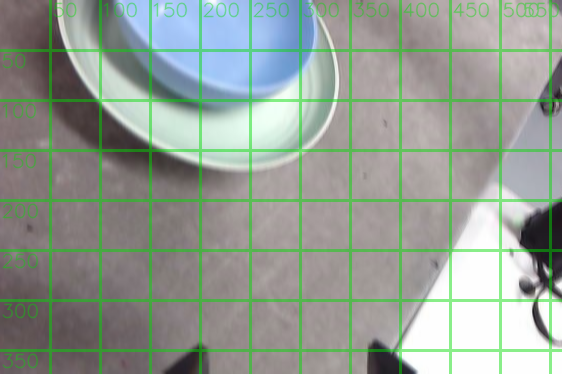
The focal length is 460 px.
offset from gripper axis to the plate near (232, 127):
Left 2.0 inches and up 1.0 inches.
